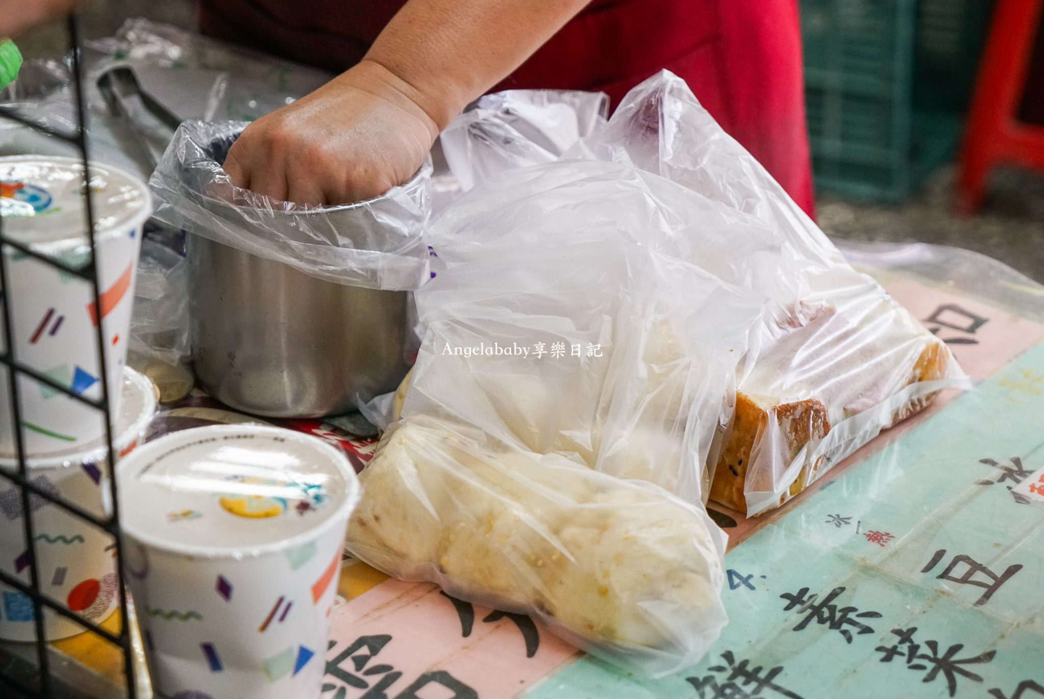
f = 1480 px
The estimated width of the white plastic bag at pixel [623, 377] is 0.226 m.
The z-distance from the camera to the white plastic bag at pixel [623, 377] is 0.738 m.
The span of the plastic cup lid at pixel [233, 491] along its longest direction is 0.094 m.
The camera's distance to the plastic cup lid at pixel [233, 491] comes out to 0.585 m.
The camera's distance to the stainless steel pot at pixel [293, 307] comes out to 0.758 m.
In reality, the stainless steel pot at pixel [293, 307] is 0.153 m wide.
